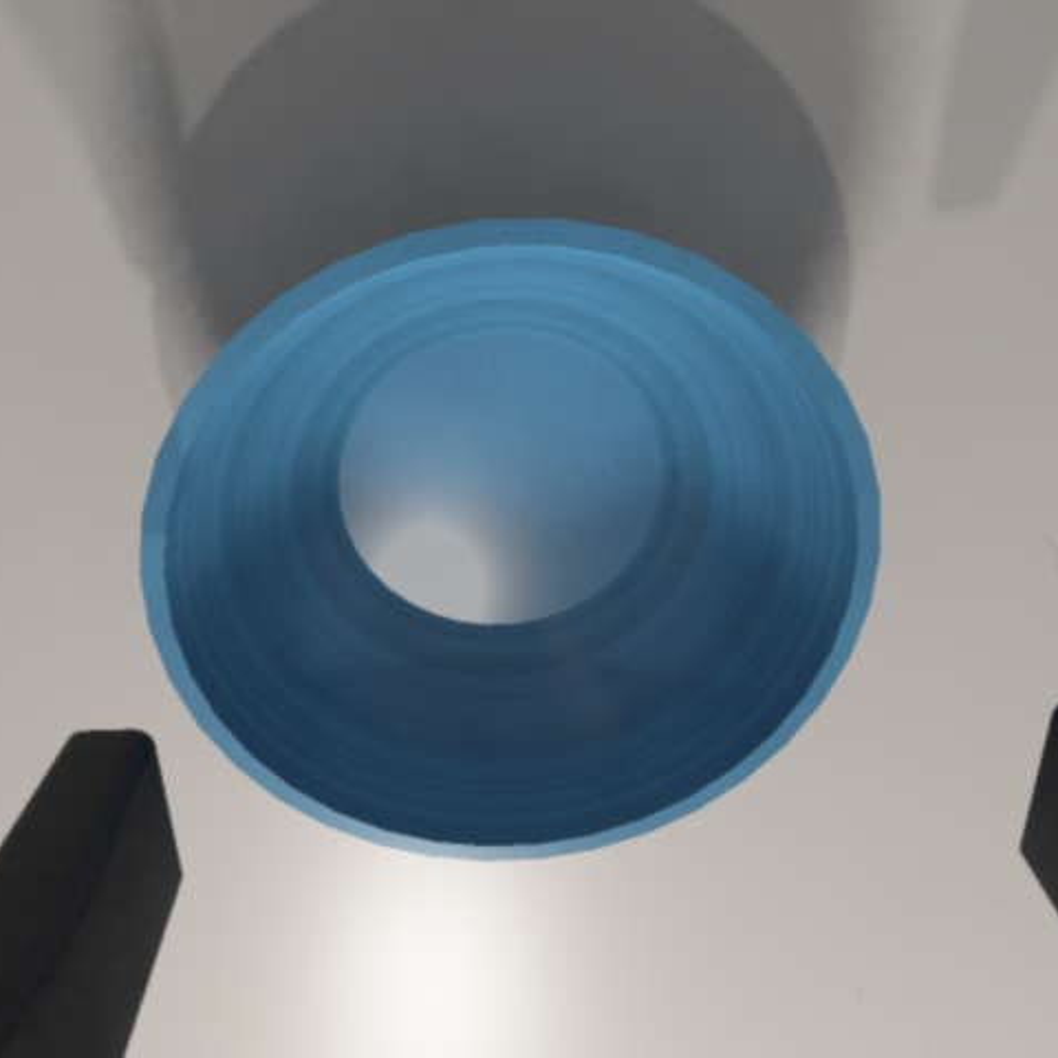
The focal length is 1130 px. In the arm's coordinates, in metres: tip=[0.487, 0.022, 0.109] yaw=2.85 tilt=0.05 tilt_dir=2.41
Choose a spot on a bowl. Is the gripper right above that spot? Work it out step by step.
Bowl: at (510, 538)
Spot straight below the gripper: (540, 503)
Offset right in the image ≈ -0.005 m
Offset up in the image ≈ -0.006 m
Image right, in the arm's axes = (cos(yaw), sin(yaw)) = (cos(2.85), sin(2.85)) = (-0.958, 0.287)
Image up, in the arm's axes = (-sin(yaw), cos(yaw)) = (-0.287, -0.958)
Move = offset right · image right + offset up · image up = -0.005 · (-0.958, 0.287) + (-0.006) · (-0.287, -0.958) = (0.007, 0.004) m
Target = tip + move = (0.487, 0.022) + (0.007, 0.004) = (0.494, 0.026) m
Length of the move = √(0.007² + 0.004²) = 0.008 m
Lined up (within 0.02 m)? 0.008 < 0.02, so yes
